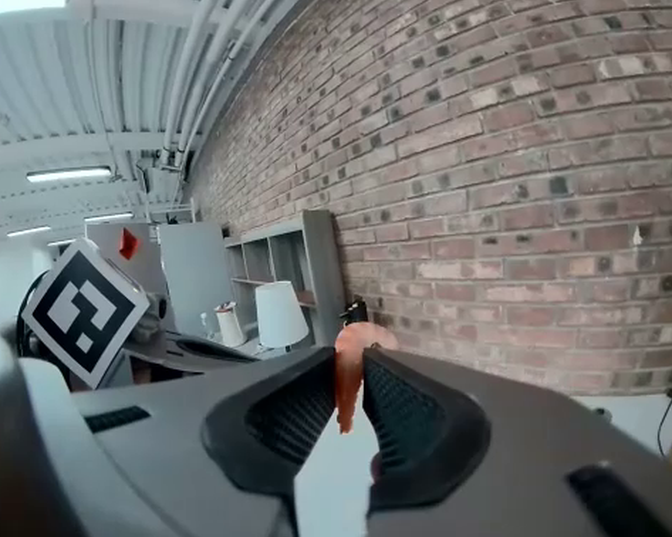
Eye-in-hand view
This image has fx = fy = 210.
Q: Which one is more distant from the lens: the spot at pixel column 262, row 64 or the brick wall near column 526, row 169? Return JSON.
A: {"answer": "spot at pixel column 262, row 64"}
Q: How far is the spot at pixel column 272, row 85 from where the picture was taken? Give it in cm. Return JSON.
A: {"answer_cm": 89.2}
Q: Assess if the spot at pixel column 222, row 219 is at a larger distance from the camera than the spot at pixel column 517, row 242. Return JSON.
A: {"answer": true}
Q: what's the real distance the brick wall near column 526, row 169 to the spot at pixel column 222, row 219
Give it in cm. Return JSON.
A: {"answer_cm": 207.1}
